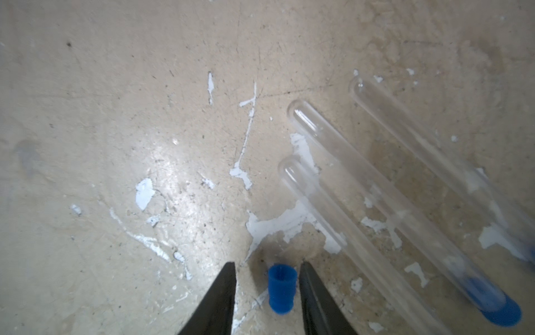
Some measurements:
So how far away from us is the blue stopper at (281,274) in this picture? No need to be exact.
about 11 cm
